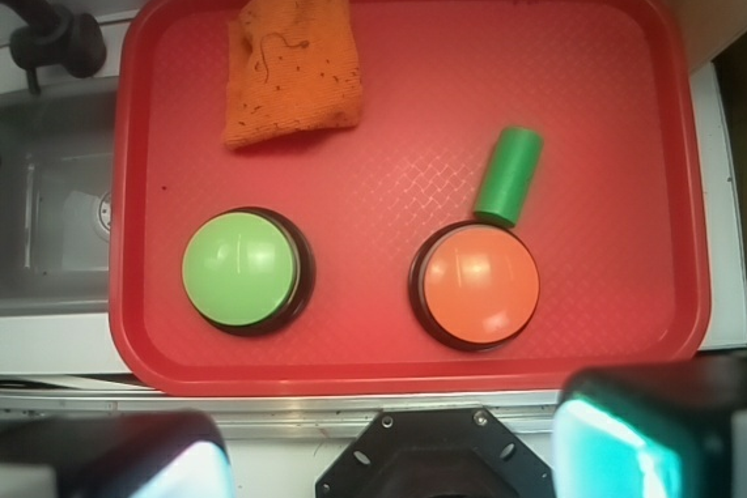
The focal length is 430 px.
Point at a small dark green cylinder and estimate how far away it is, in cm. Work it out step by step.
Location: (508, 175)
Opposite edges: (493, 221), (525, 128)
Apparent size = √((525 − 493)² + (221 − 128)²) = 98 px
Physical size ≈ 6.5 cm
Depth = focal length × physical size / apparent size = 430 × 6.5 / 98 = 28.5 cm
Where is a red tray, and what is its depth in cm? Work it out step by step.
Location: (615, 107)
Opposite edges: (114, 188), (699, 172)
Apparent size = √((699 − 114)² + (188 − 172)²) = 585 px
Physical size ≈ 41.4 cm
Depth = focal length × physical size / apparent size = 430 × 41.4 / 585 = 30.4 cm
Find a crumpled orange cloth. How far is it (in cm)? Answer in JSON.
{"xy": [291, 63], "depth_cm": 27.2}
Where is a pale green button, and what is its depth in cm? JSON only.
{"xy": [243, 271], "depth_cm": 26.7}
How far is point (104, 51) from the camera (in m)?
0.309
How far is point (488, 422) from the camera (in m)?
0.275
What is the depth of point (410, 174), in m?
0.303
